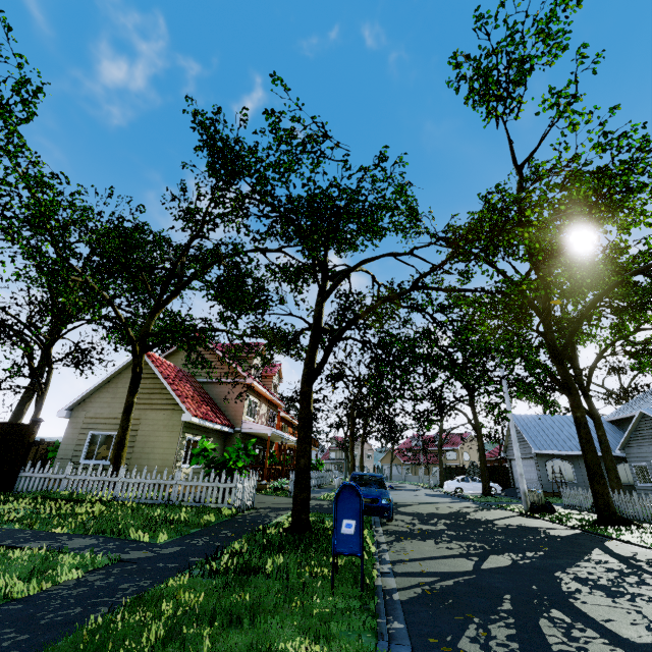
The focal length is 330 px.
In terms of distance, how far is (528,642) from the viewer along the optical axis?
10.7ft

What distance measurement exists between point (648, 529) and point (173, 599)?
1432cm

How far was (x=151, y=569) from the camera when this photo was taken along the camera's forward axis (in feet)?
15.7

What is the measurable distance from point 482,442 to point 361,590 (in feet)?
82.3

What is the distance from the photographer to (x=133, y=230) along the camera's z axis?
1056 inches

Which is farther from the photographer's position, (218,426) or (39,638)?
(218,426)

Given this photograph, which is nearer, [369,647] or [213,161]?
[369,647]

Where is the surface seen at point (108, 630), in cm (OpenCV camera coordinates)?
(-206, 288, 309)

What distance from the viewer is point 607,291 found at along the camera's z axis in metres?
11.5

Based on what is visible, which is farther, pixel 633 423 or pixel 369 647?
pixel 633 423

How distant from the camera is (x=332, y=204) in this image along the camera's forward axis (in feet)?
27.9

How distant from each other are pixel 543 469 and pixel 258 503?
23.5 meters

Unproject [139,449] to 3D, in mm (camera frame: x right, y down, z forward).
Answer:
(-8628, 5713, 15047)

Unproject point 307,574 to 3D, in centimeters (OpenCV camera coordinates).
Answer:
(-27, 357, 470)

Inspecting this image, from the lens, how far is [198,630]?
3033 millimetres

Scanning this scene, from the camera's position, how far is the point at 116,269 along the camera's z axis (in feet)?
50.0

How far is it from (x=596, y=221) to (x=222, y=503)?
782 inches

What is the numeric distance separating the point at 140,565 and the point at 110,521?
295cm

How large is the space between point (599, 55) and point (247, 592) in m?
13.9

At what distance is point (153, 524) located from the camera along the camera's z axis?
7465 mm

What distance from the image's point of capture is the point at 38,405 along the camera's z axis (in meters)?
22.7

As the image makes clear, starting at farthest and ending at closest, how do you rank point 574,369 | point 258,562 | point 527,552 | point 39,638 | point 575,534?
point 574,369 > point 575,534 > point 527,552 > point 258,562 > point 39,638

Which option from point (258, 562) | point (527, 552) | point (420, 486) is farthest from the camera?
point (420, 486)
